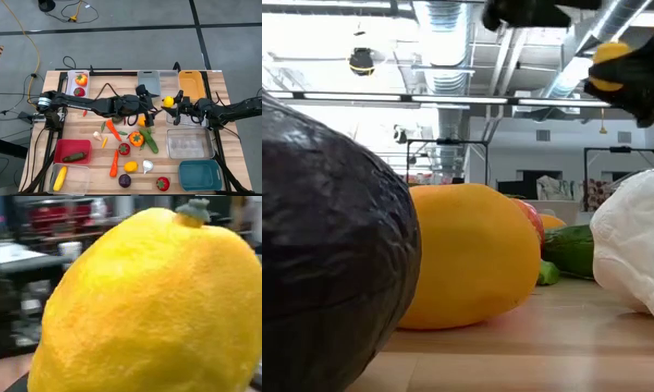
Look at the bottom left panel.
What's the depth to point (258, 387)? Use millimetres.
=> 503 millimetres
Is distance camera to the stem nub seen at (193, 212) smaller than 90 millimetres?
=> yes
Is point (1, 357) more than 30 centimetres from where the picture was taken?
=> yes
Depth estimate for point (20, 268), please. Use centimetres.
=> 112.0 centimetres
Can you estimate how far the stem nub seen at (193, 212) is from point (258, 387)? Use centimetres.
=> 50.0 centimetres
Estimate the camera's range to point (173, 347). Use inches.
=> 2.2 inches
